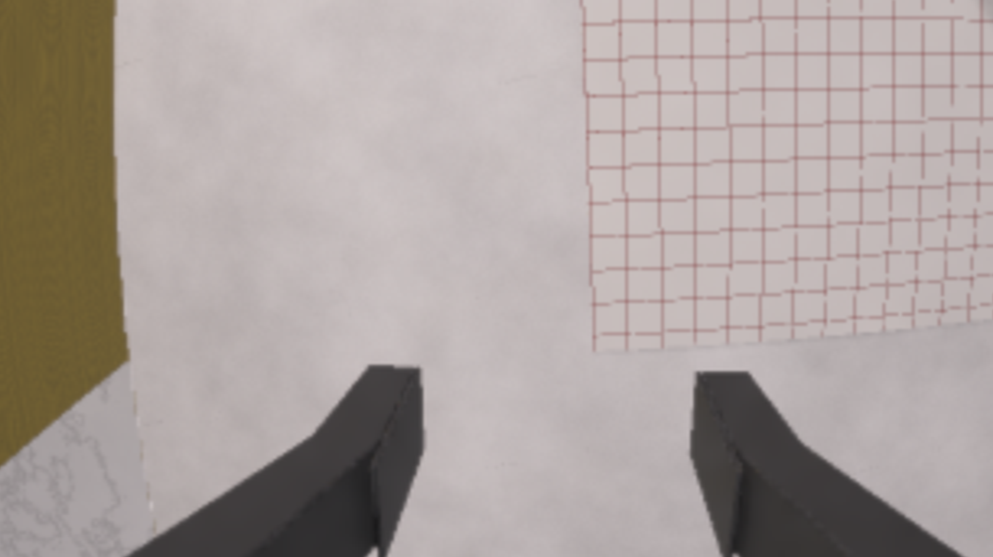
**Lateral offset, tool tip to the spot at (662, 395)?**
right by 40 millimeters

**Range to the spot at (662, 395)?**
316 millimeters

